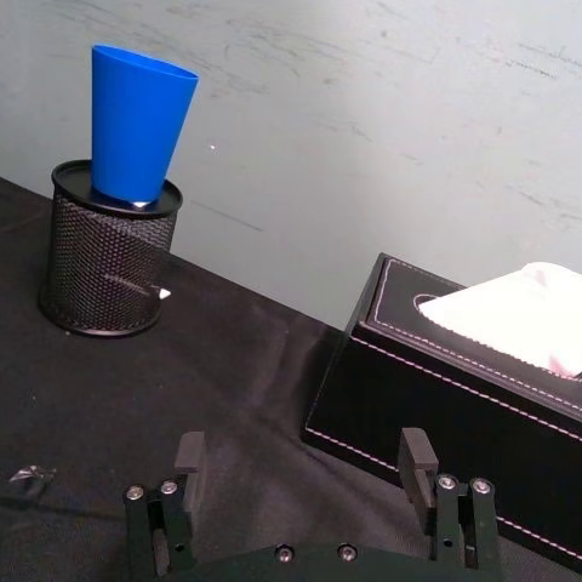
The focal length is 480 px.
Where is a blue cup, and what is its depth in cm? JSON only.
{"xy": [141, 93], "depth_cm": 26.5}
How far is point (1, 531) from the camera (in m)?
0.20
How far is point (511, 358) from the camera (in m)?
0.28
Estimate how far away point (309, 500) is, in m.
0.27
